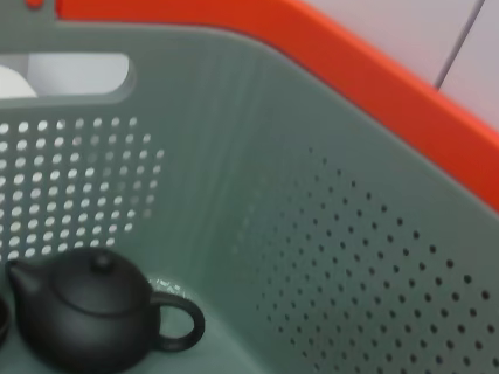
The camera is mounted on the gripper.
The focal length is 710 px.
Q1. How wide is the dark teapot located at (87, 306) from the gripper's point of view (centimetres)?
A1. ~9.5cm.

Q2. How much distance separates the camera from the dark teapot located at (87, 306) (centimetres)?
A2. ~38.1cm.

